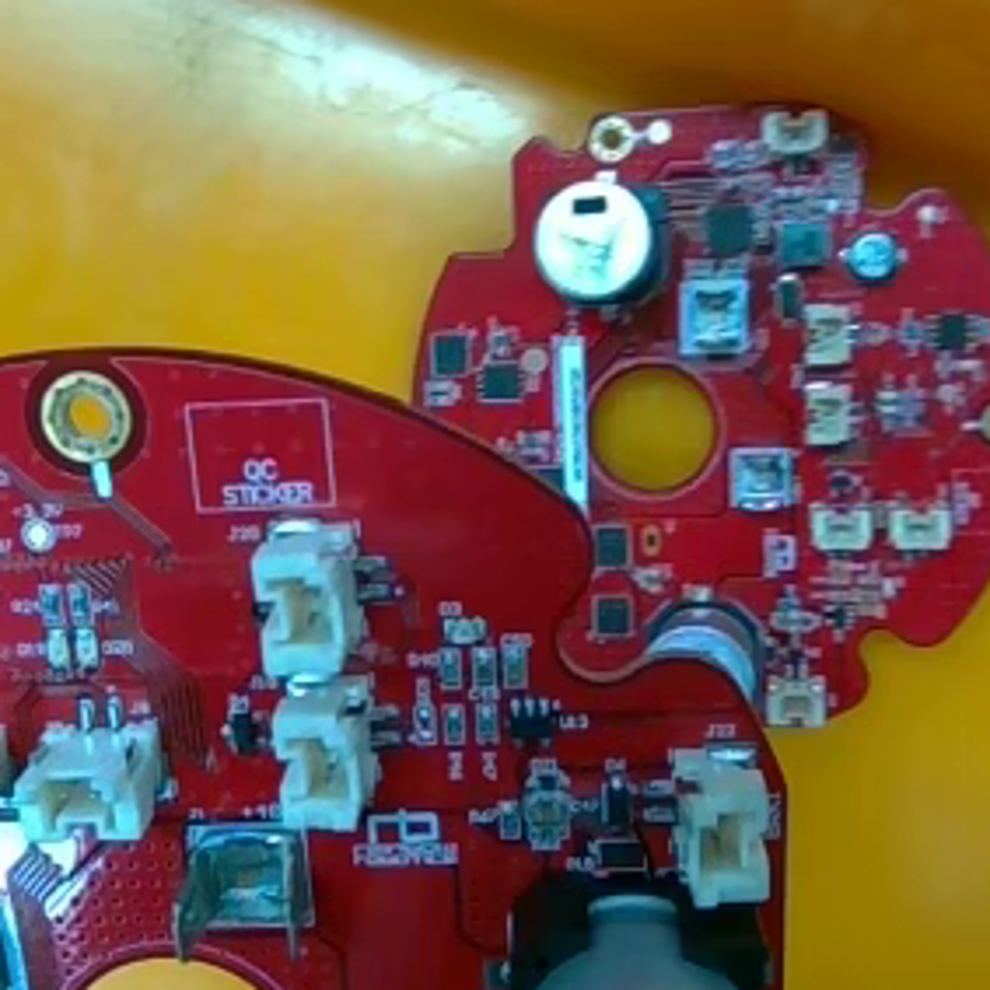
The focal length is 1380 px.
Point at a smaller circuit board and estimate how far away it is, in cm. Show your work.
Position in the image: (746, 407)
Edges: (591, 133), (883, 635)
Size in the image = √((883 - 591)² + (635 - 133)²) = 581 px
Real size ≈ 8.5 cm
Depth = focal length · real size / size in the image = 1380 · 8.5 / 581 = 20.2 cm
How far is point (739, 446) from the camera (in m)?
0.203
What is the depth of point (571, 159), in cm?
20.1
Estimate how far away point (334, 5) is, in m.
0.204
